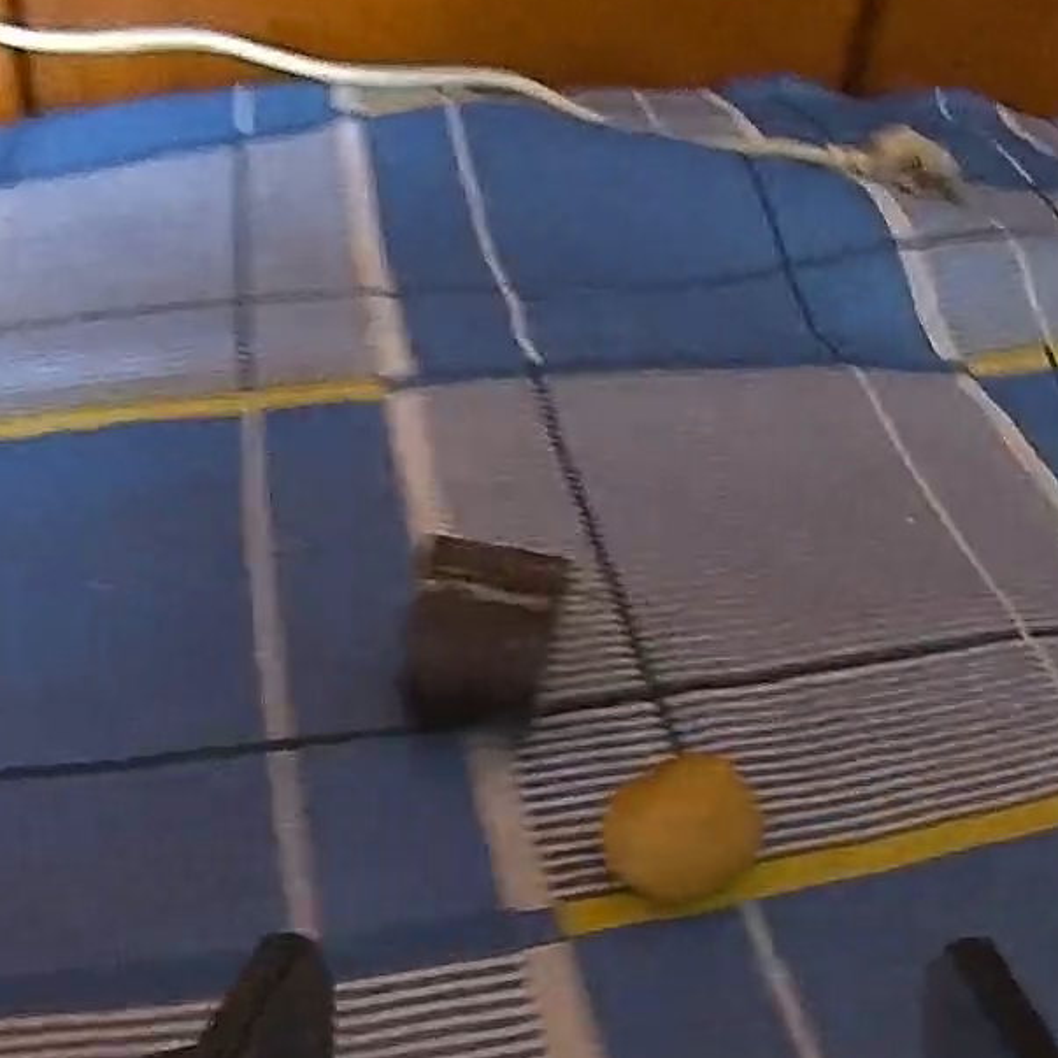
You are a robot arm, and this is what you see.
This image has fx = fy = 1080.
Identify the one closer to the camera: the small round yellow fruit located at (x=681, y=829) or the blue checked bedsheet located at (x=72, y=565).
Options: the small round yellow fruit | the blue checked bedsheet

the small round yellow fruit

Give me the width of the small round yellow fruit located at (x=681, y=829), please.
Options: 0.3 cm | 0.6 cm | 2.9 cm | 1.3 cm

2.9 cm

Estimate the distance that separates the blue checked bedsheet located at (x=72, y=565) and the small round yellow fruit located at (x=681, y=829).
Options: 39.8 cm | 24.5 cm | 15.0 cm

15.0 cm

